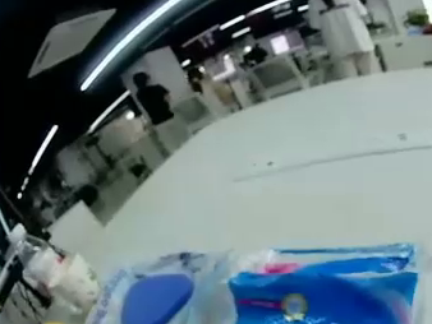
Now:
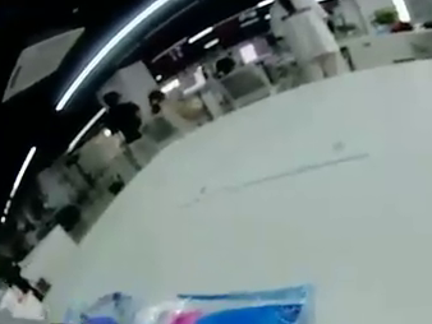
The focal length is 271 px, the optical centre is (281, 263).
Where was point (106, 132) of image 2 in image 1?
[129, 114]
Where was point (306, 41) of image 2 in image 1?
[341, 37]
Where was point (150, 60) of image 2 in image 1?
[179, 45]
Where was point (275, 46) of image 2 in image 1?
[306, 40]
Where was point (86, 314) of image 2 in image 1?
[144, 274]
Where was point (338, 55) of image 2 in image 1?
[372, 53]
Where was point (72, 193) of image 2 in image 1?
[91, 173]
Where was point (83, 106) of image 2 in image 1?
[107, 88]
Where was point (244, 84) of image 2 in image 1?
[275, 75]
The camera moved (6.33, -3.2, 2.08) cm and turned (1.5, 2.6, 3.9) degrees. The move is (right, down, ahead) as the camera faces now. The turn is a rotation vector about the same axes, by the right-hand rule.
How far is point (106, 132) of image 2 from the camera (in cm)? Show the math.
Same point in image 1: (129, 114)
Lens distortion: too large to triangulate
Estimated depth ≈ 296.9 cm
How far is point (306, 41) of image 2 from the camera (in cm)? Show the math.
Same point in image 1: (341, 37)
Lens distortion: too large to triangulate
Estimated depth ≈ 176.0 cm
